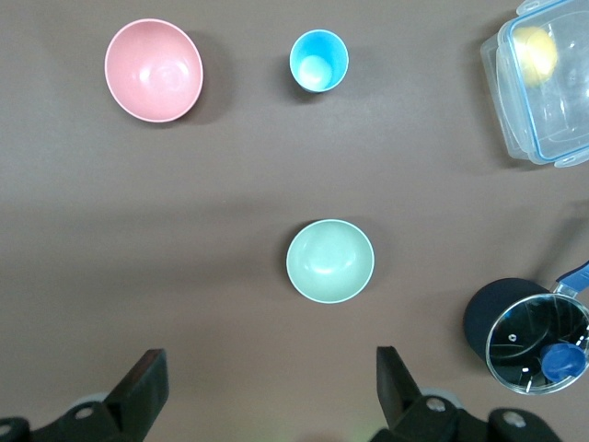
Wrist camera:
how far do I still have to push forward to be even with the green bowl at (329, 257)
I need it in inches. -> 16.9
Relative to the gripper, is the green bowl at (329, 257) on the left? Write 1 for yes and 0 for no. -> 0
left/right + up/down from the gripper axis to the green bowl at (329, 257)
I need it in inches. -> right by 2.8 / down by 1.9
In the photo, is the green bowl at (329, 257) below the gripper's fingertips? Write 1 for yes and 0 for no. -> 0
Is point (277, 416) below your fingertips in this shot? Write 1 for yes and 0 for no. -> 1
